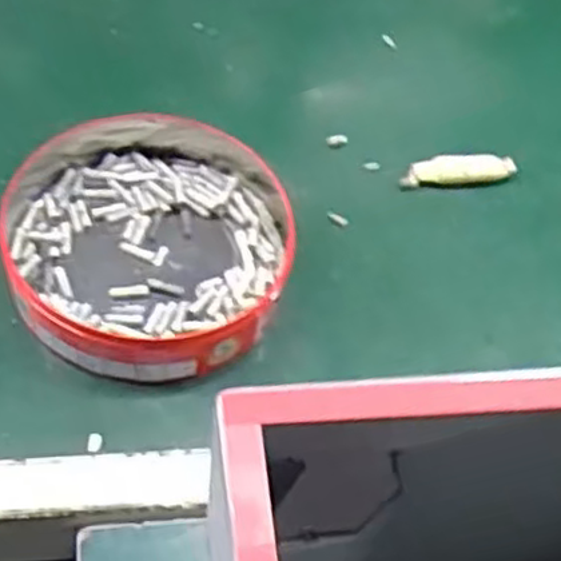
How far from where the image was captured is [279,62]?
1155 millimetres

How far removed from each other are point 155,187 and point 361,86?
41.4 centimetres

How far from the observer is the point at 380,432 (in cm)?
47.2

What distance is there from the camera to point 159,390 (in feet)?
2.442

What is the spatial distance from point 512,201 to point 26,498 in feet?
1.761

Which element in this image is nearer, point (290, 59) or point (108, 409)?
point (108, 409)

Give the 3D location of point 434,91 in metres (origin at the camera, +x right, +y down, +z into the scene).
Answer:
(0.195, -0.240, 1.176)

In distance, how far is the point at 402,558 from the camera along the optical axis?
2.134 ft

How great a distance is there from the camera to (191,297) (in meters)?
0.801

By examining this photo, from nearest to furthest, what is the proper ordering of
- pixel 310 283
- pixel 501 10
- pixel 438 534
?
1. pixel 438 534
2. pixel 310 283
3. pixel 501 10

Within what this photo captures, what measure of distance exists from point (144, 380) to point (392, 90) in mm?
603

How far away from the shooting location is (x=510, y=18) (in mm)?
1104

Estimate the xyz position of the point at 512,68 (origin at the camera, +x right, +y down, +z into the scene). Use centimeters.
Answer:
(28.2, -25.8, 113.8)

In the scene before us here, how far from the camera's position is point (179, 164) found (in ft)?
2.933

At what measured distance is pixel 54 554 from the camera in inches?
28.80

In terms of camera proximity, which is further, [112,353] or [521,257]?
[521,257]

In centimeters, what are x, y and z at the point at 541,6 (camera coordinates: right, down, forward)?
(30.3, -31.8, 109.2)

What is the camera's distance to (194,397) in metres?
0.749

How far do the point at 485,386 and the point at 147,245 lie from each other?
47.9 cm

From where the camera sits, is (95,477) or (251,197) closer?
(95,477)

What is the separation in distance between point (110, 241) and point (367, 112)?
497 mm

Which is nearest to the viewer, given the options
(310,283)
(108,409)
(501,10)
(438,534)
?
(438,534)

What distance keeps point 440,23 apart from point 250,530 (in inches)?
34.51
